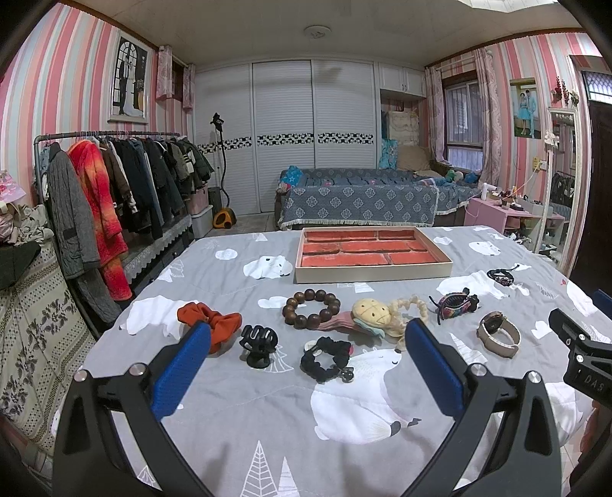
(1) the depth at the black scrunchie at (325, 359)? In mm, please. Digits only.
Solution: 282
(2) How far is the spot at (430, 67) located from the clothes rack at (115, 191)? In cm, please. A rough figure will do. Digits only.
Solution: 442
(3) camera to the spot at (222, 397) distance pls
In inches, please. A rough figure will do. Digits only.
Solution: 9
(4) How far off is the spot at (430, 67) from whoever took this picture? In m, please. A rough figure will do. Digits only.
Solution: 2.56
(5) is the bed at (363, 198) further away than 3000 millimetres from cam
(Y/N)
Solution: N
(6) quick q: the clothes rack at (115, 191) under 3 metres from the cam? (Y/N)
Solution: Y
